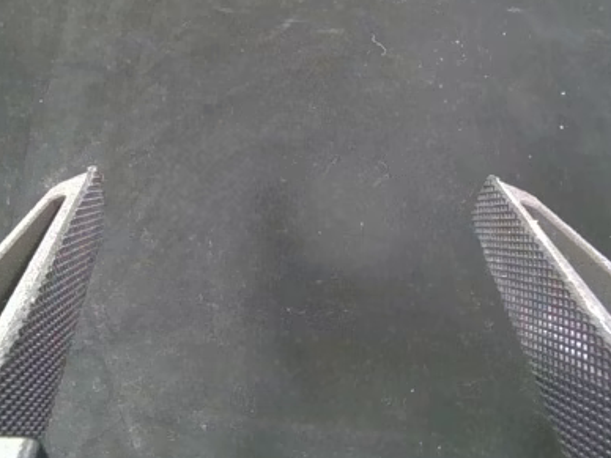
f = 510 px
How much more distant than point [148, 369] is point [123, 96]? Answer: Around 3.4 cm
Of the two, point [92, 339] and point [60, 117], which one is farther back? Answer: Point [60, 117]
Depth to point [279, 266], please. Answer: Around 19.4 cm
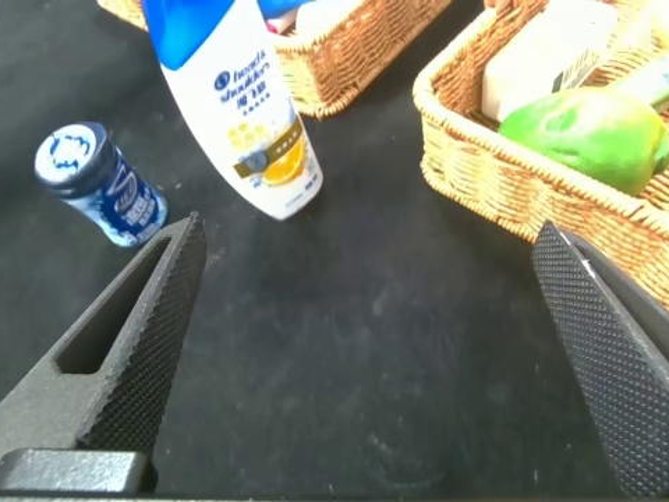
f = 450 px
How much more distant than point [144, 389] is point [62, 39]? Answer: Around 41.9 cm
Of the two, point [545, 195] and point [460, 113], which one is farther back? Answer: Point [460, 113]
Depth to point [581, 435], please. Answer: Around 21.0 cm
